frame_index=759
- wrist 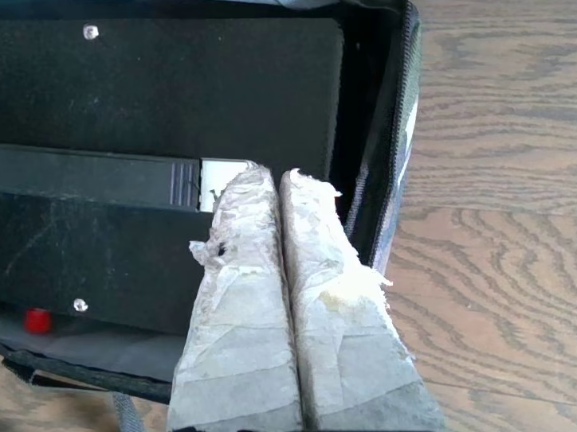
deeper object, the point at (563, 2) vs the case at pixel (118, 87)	point at (563, 2)
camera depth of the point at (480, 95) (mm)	365
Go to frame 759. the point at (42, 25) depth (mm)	262
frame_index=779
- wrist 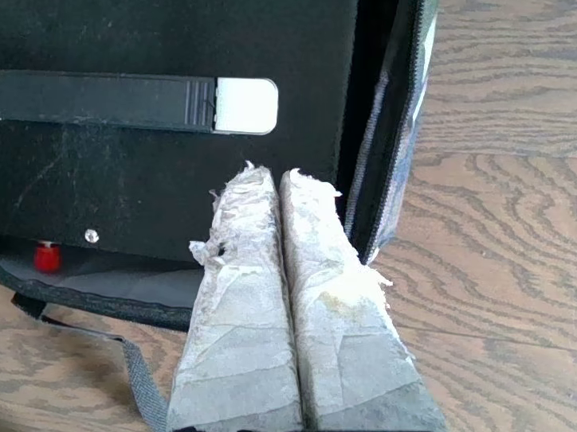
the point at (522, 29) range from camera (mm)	356
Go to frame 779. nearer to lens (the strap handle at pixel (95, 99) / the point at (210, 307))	point at (210, 307)
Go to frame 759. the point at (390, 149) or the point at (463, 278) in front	point at (390, 149)
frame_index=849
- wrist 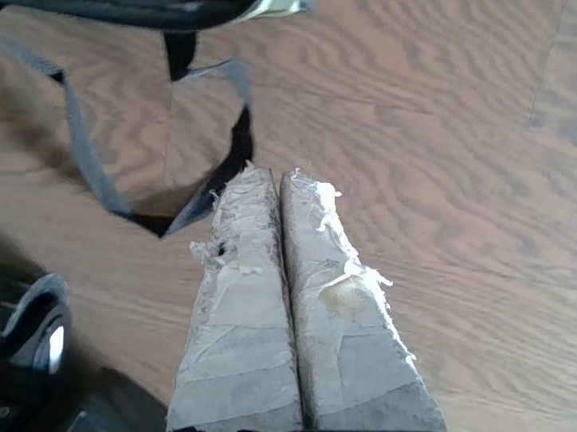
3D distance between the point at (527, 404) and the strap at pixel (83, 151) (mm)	489
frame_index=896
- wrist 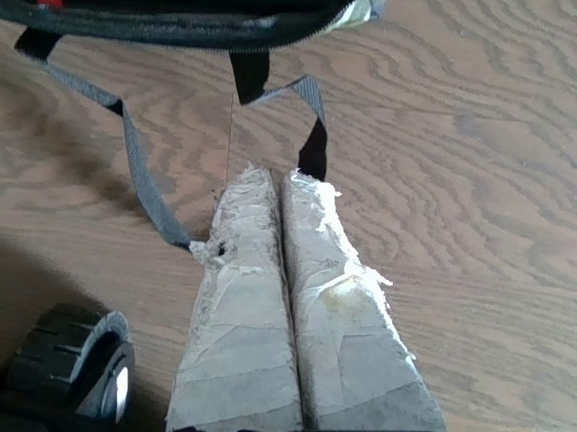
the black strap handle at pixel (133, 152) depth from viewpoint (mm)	401
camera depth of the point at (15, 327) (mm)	511
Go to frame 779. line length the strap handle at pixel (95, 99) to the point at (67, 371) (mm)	307
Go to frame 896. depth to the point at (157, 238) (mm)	470
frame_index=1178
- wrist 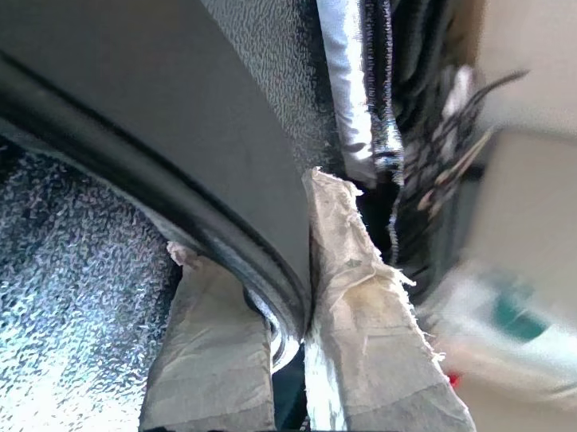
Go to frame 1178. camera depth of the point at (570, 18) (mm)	863
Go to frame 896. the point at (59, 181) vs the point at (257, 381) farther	point at (59, 181)
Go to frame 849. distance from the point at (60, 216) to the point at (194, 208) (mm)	138
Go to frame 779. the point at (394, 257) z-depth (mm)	388
